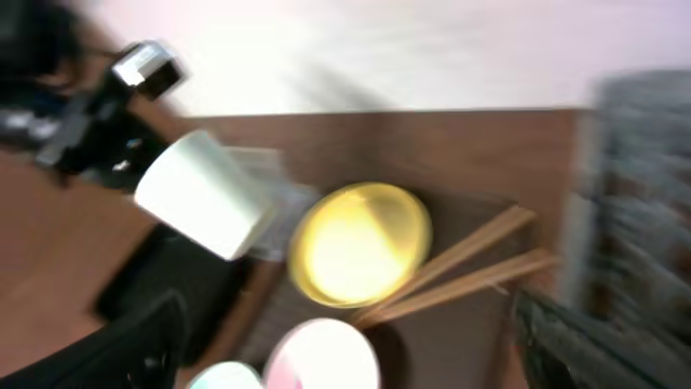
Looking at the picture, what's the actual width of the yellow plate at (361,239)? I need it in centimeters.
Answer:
About 18.4 centimeters.
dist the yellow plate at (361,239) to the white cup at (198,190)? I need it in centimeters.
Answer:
About 27.1 centimeters.
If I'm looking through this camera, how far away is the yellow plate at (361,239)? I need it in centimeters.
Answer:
About 47.6 centimeters.
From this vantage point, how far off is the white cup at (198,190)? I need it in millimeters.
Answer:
About 245 millimeters.
